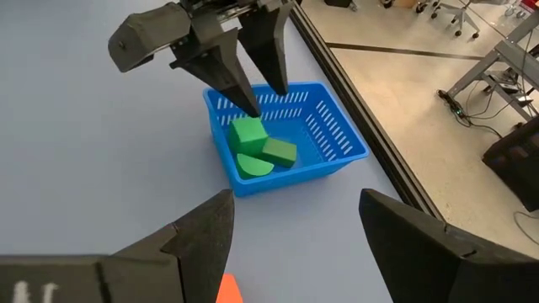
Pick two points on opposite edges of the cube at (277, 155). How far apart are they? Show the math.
Real size: about 2.8 cm
Endpoints: (275, 164), (282, 141)
Apparent size = sqrt((282 - 275)^2 + (164 - 141)^2) = 24 px
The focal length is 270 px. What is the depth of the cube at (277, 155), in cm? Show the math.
Distance = focal length * real size / apparent size = 270 * 2.8 / 24 = 31.5 cm
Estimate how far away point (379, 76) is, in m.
2.174
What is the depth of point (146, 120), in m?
0.290
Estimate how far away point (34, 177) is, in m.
0.225
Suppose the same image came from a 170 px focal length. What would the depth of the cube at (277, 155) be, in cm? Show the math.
Distance = focal length * real size / apparent size = 170 * 2.8 / 24 = 19.8 cm
